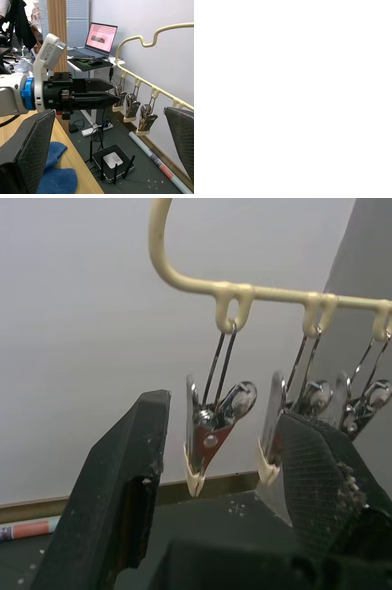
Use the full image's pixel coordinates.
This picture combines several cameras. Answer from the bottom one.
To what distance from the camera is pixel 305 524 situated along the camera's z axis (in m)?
0.076

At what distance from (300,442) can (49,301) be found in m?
0.524

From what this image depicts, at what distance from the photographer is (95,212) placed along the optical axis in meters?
0.472

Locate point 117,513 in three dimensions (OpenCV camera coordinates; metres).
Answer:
(-0.015, 0.022, 0.060)

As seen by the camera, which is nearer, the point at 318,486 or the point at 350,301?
the point at 318,486

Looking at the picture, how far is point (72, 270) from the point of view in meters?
0.501

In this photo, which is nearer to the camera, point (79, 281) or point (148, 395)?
point (148, 395)

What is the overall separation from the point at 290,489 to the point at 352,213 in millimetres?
802

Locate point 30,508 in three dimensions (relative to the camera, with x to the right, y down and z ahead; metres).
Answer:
(-0.369, 0.255, 0.725)

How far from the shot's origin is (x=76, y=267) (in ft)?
1.644

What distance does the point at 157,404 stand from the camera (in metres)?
0.087

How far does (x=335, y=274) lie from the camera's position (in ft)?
2.472

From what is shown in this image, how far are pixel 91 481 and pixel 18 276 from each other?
1.699 ft

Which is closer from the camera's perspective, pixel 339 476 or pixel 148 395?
pixel 339 476

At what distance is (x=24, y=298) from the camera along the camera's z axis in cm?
49.8

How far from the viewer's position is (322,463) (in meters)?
0.074
